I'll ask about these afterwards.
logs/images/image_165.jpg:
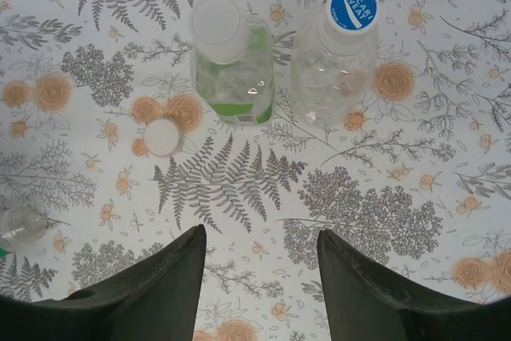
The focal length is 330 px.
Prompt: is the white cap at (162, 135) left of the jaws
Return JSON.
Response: {"result": true}

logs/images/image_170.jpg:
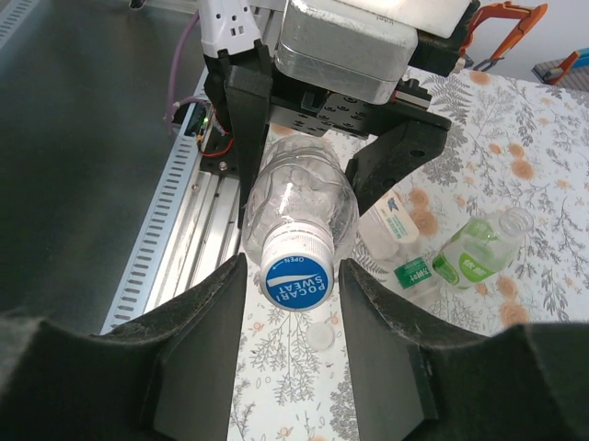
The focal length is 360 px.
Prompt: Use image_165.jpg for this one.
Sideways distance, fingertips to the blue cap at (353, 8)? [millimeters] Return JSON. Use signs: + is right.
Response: {"right_mm": 48}

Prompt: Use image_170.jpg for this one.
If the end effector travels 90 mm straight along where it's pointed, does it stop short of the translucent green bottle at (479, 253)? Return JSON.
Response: {"result": true}

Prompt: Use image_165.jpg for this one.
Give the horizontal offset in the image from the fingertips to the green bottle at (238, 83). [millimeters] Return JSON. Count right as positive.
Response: {"right_mm": -17}

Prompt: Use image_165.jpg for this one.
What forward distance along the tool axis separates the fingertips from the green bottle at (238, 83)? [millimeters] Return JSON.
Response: {"result_mm": 117}

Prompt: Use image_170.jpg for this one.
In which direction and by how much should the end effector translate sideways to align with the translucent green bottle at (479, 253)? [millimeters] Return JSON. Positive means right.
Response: {"right_mm": 202}

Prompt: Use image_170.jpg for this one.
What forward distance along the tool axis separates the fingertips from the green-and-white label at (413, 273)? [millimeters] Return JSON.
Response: {"result_mm": 157}

